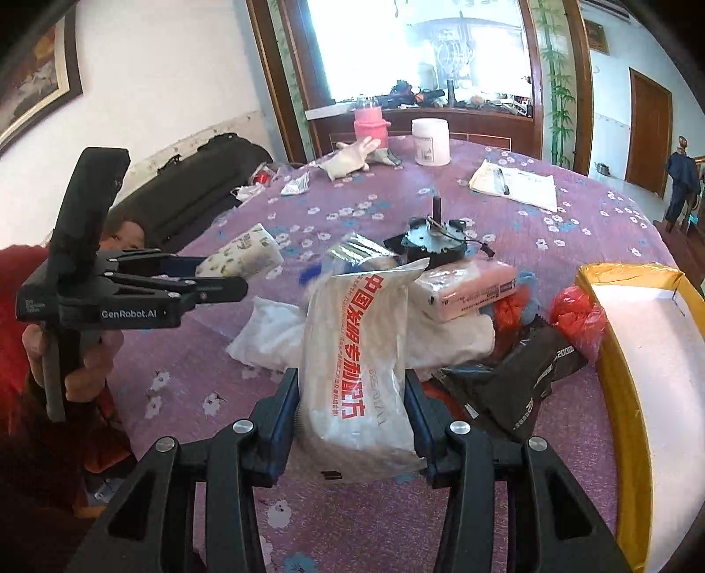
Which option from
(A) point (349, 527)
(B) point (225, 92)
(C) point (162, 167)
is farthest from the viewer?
(B) point (225, 92)

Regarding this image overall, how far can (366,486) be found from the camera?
0.14 m

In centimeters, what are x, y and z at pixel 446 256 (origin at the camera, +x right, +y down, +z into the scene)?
(8.5, -4.2, 22.2)

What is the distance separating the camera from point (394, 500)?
0.14 metres

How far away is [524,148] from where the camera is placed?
86.7 centimetres

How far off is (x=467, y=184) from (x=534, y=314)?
35.6 cm

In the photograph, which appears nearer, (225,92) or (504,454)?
(504,454)

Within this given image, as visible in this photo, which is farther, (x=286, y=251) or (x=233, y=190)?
(x=233, y=190)

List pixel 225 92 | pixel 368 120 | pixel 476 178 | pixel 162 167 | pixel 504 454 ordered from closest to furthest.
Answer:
pixel 504 454 → pixel 476 178 → pixel 368 120 → pixel 162 167 → pixel 225 92

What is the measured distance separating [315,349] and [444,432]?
6.0 cm

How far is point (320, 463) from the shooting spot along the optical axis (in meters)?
0.09

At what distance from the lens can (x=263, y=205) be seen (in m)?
0.51

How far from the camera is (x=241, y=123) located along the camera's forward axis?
1398mm

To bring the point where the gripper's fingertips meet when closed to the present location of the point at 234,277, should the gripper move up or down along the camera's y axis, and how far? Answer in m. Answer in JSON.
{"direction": "up", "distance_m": 0.057}

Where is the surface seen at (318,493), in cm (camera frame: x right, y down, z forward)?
(-1.9, 12.3, 14.4)

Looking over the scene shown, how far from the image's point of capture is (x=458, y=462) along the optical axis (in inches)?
2.53

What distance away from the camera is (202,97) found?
109.8 centimetres

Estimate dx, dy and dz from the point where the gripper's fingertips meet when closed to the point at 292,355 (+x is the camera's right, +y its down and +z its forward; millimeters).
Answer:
(-42, 2, 69)

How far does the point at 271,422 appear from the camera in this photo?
0.263ft

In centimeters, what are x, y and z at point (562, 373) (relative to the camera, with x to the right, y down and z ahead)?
(16.2, 5.2, 15.2)

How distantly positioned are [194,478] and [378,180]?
0.56 m

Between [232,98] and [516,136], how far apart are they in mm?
1664

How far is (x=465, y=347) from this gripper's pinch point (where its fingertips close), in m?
0.09

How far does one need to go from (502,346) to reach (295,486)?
0.18 m

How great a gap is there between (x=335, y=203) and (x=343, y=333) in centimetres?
39.0

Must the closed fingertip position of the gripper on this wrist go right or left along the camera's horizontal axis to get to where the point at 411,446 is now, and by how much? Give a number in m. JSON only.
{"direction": "right", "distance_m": 0.020}

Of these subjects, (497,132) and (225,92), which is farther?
(225,92)
